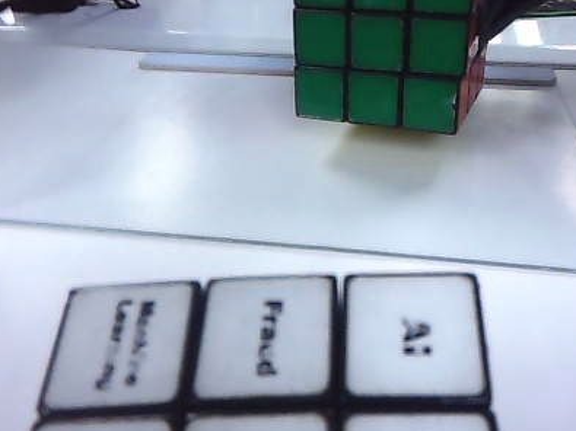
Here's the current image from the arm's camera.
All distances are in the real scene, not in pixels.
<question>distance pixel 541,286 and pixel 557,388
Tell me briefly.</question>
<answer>~0.029 m</answer>
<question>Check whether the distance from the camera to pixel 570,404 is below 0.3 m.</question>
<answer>yes</answer>
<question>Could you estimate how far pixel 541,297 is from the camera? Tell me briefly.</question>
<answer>About 0.171 m from the camera.</answer>
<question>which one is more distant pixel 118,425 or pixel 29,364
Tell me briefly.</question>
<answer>Pixel 29,364 is deeper.</answer>
